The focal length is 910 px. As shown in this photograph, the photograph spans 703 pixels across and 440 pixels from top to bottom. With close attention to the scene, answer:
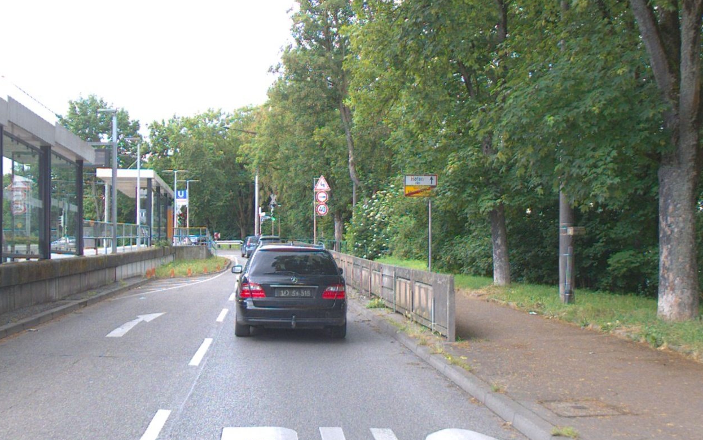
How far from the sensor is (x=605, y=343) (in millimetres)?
12388

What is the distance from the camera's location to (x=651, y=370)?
391 inches

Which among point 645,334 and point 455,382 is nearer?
point 455,382

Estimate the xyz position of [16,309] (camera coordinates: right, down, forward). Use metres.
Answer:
(-5.98, 1.52, 15.90)

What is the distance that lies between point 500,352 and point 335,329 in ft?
10.7

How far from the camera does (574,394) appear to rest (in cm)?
877

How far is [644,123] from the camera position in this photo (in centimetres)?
1285

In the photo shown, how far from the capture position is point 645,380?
9.34 meters

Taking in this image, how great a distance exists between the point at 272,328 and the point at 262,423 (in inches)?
220

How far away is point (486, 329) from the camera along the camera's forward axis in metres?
14.5

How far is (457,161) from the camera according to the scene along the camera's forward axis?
888 inches

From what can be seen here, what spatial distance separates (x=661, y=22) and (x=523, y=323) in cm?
496

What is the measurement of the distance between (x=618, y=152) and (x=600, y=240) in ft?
29.8

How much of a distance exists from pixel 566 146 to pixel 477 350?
3.35 meters

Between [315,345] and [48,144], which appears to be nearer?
[315,345]

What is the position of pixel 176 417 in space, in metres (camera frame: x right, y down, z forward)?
(-1.55, 1.67, 7.97)

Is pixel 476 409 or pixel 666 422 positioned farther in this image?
pixel 476 409

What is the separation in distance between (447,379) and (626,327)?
13.5ft

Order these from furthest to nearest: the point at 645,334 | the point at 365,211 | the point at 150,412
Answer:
the point at 365,211, the point at 645,334, the point at 150,412

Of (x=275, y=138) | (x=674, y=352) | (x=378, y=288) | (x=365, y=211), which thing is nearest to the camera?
(x=674, y=352)

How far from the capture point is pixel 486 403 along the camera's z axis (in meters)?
8.90

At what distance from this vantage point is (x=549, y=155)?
48.1 ft

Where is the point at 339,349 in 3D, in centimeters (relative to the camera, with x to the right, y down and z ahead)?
(-17, 180, 1322)
